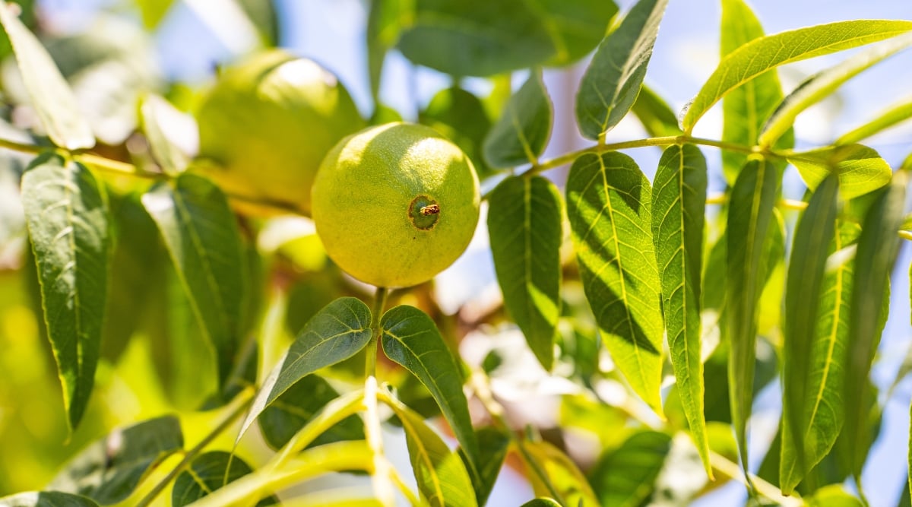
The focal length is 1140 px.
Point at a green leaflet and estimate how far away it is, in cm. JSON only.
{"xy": [682, 273], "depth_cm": 29.0}
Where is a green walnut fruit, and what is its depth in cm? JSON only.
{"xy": [272, 128], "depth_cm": 37.6}
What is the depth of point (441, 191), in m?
0.300
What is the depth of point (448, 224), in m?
0.303
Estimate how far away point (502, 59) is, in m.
0.427
